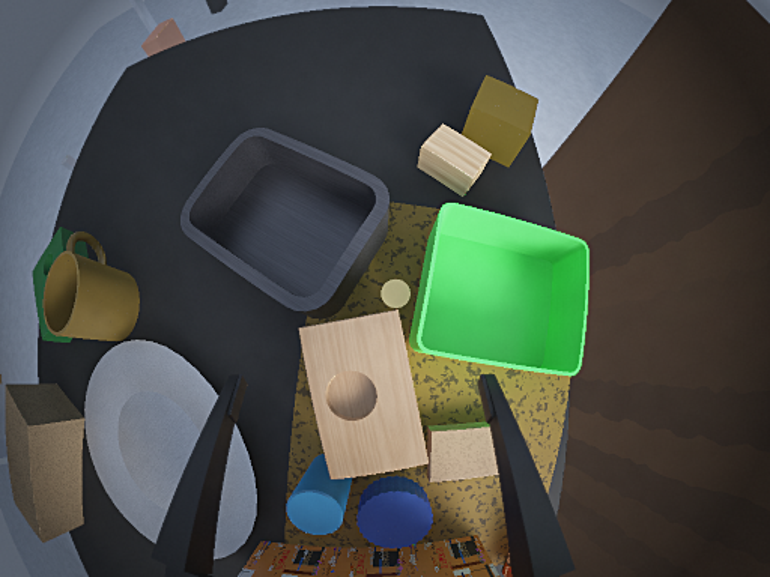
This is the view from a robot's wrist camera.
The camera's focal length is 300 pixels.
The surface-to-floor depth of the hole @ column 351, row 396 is 0.8 centimetres.
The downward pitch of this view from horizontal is 79°.
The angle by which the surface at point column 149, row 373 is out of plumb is 73°.
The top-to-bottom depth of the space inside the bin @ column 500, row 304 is 5.3 centimetres.
